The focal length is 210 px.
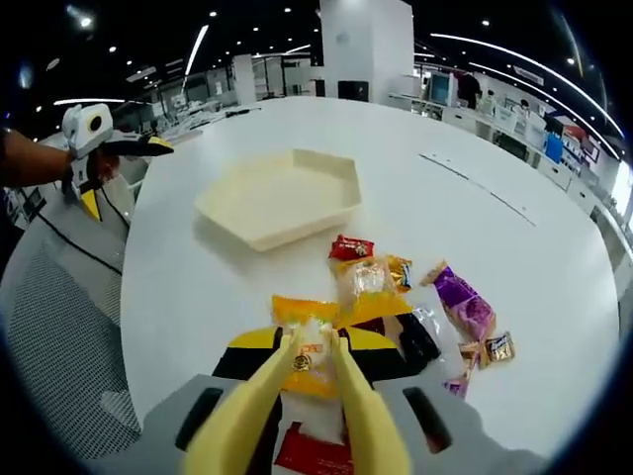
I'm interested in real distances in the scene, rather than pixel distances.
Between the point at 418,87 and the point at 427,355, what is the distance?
287.5 centimetres

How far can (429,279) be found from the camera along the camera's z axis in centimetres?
15.7

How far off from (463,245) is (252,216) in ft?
0.83

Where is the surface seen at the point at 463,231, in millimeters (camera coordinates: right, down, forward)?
(188, -9, 214)

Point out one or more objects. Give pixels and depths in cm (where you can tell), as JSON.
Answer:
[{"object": "table", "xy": [514, 247]}, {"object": "orange-wrapped candy", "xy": [307, 341], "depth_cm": 11.6}, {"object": "container", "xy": [283, 196], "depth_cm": 27.5}]

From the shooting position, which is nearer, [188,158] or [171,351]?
[171,351]

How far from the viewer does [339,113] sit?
2.456 ft

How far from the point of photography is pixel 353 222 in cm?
23.5

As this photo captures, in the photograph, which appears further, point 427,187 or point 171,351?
point 427,187

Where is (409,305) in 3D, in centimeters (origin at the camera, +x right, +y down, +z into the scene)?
(6.6, 4.6, 12.8)

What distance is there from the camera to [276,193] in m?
0.28

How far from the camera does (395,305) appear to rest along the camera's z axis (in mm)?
127

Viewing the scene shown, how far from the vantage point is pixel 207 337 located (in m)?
0.14

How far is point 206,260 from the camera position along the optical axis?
0.20 meters

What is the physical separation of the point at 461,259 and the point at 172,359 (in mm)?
293

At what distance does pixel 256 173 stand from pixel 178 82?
269.40 inches

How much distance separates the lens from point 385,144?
1.417 ft

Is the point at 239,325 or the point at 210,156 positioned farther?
the point at 210,156
